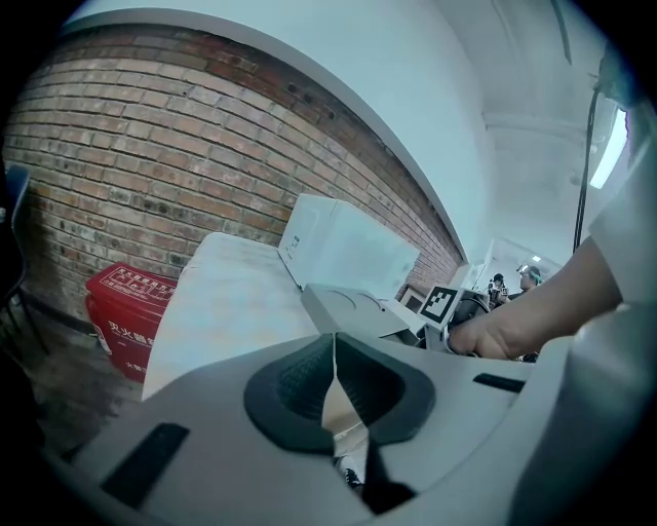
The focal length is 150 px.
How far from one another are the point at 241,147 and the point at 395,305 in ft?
2.863

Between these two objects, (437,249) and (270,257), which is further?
(437,249)

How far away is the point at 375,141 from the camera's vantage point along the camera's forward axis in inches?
25.99

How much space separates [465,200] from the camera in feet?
3.867

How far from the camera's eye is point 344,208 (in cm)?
33.9

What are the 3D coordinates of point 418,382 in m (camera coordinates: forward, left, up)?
(0.049, -0.036, -0.050)

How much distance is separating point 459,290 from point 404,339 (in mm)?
264

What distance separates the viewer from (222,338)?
0.186 meters

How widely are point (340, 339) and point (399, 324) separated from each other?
347mm

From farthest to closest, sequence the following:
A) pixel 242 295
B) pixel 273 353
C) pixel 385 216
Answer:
pixel 385 216, pixel 242 295, pixel 273 353

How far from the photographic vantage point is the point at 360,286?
1.600 feet

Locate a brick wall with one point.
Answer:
(123, 135)

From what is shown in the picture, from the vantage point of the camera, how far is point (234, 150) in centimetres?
42.5

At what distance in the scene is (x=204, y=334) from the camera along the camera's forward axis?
17.5 centimetres

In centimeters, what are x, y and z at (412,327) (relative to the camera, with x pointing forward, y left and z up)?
(49.7, -29.6, -24.2)

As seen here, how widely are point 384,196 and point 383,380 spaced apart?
36.82 inches

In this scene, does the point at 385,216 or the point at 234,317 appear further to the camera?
the point at 385,216

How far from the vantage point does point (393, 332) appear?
0.321 m
